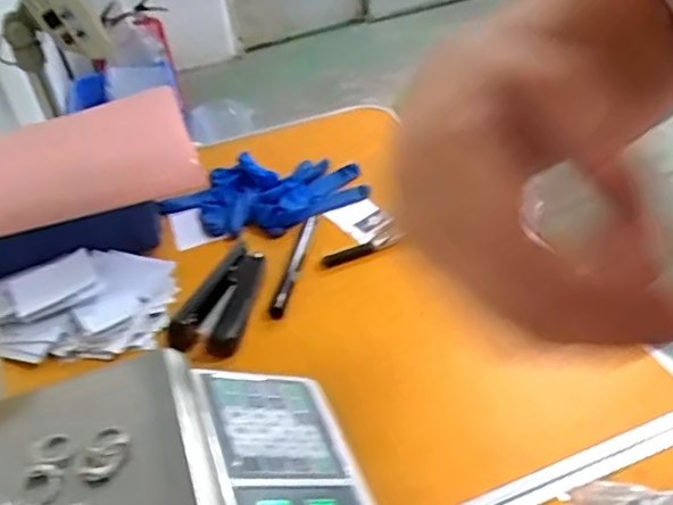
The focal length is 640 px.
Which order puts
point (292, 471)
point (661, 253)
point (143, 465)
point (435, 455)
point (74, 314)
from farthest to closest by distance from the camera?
point (74, 314) → point (435, 455) → point (292, 471) → point (143, 465) → point (661, 253)

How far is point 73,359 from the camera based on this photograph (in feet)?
1.858

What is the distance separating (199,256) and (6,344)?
0.201 m

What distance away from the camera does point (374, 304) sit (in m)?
0.597

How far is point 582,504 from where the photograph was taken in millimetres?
403

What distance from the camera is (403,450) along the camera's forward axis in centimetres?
51.5

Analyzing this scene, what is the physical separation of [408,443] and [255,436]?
16.2 centimetres

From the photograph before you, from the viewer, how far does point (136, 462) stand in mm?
346

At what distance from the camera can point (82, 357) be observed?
567 mm

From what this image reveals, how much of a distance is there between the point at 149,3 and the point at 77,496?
204.8cm

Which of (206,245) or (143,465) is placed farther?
(206,245)

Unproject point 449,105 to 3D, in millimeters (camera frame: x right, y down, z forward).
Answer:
(31, -40, 173)

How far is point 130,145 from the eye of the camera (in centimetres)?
82.4

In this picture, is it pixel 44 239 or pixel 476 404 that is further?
pixel 44 239

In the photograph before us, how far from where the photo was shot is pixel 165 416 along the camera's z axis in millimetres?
374

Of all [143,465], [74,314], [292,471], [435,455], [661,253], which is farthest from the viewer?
[74,314]

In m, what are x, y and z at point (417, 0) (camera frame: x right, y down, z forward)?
(0.323, -1.001, 2.530)

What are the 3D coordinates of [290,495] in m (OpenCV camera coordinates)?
(-0.027, 0.143, 0.376)

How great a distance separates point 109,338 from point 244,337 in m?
0.121

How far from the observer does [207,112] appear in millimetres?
1823

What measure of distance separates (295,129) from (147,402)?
57.3 cm

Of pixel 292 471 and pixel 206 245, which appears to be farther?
pixel 206 245

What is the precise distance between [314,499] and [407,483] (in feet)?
0.488
